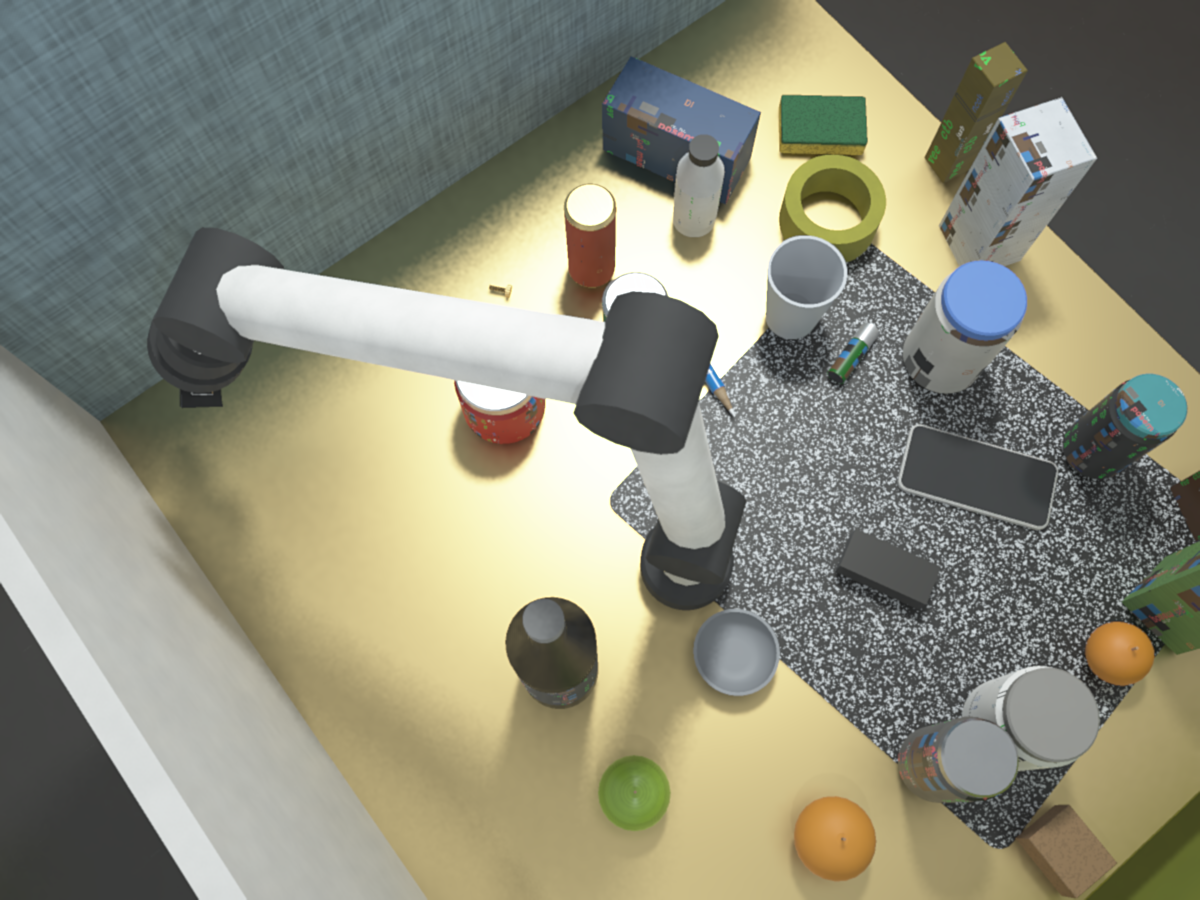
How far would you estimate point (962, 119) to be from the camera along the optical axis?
1173 mm

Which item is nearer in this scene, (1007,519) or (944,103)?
(1007,519)

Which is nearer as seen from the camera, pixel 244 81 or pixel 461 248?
pixel 244 81

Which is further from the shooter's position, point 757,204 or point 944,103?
point 944,103

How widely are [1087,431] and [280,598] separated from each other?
32.26 inches

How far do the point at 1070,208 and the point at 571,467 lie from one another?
4.541 feet

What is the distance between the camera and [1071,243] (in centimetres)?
207.2

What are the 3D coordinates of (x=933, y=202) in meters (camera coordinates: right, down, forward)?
(0.376, -0.279, 1.260)

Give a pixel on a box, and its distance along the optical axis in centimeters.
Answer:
(1016,184), 106.5 centimeters

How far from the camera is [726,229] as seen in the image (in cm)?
125.1

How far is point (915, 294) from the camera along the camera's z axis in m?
1.22

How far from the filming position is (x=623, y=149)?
126.0 centimetres

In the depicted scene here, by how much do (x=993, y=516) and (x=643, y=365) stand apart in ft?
2.06

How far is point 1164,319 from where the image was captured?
2.02 meters

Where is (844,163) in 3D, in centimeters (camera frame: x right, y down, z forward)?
(26.7, -31.2, 121.9)

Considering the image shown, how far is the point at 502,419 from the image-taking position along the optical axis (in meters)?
1.10

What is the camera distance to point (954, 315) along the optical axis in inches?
41.36

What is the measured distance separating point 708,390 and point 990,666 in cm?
39.6

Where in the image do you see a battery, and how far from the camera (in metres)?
(853, 353), 1.179 metres
